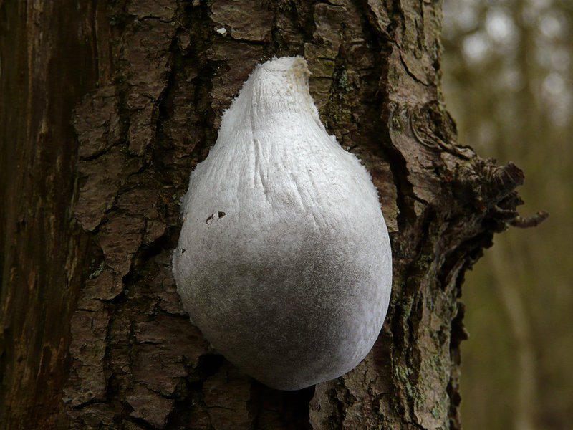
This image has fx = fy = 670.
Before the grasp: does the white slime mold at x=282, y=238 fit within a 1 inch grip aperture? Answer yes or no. no
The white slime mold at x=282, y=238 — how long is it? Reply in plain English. I'd put the white slime mold at x=282, y=238 at 2.9 inches.
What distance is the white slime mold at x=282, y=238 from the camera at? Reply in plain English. Approximately 5.8 inches.
